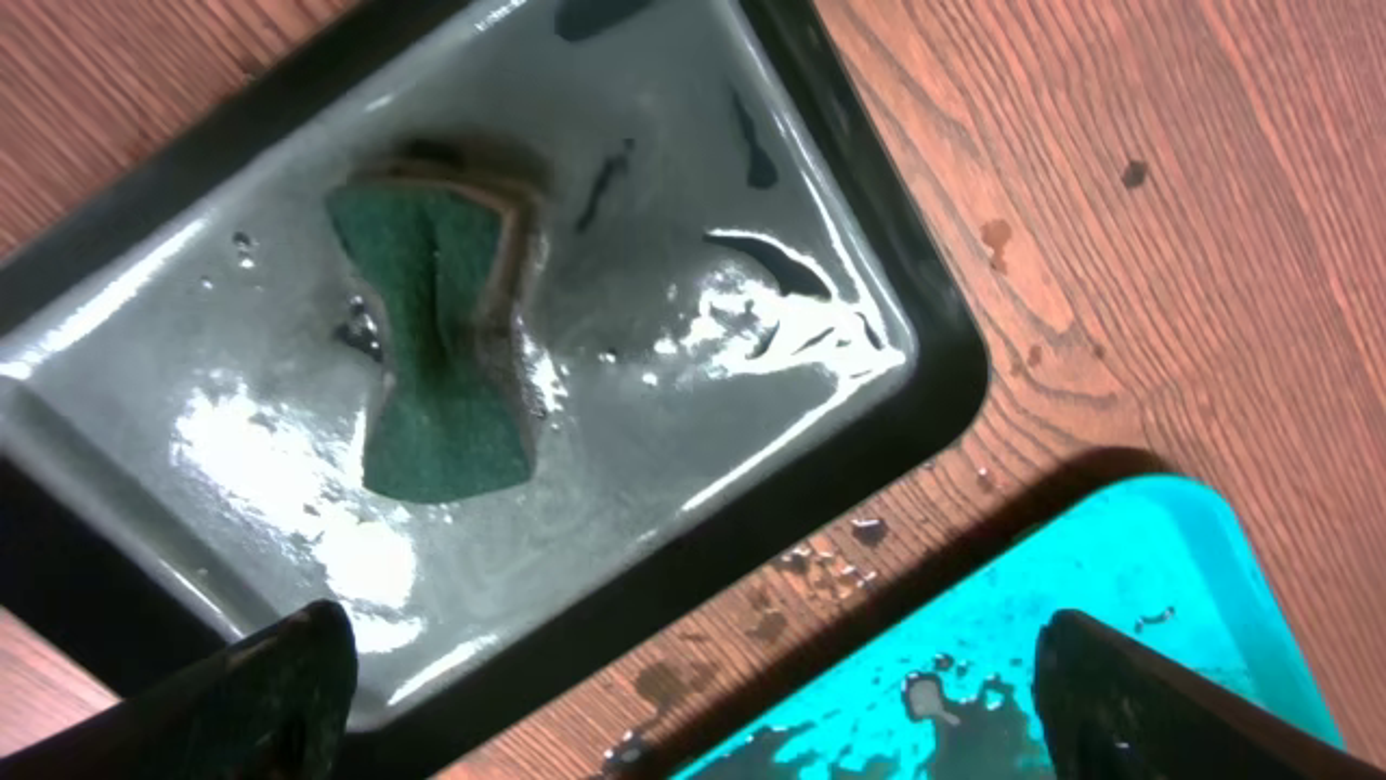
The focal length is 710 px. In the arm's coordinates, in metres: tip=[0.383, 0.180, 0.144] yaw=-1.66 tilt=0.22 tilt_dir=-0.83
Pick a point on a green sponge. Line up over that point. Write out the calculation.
Green sponge: at (421, 228)
Spot straight below the gripper: (627, 367)
Offset right in the picture ≈ -0.054 m
Offset up in the picture ≈ 0.046 m
Picture right, in the arm's axes = (cos(yaw), sin(yaw)) = (cos(-1.66), sin(-1.66)) = (-0.089, -0.996)
Picture up, in the arm's axes = (-sin(yaw), cos(yaw)) = (0.996, -0.089)
Move = offset right · picture right + offset up · picture up = -0.054 · (-0.089, -0.996) + 0.046 · (0.996, -0.089) = (0.051, 0.050) m
New position = tip + move = (0.383, 0.180) + (0.051, 0.050) = (0.434, 0.230) m
Length of the move = √(0.051² + 0.050²) = 0.071 m
Lined up already (within 0.02 m)? 0.071 ≥ 0.02, so no
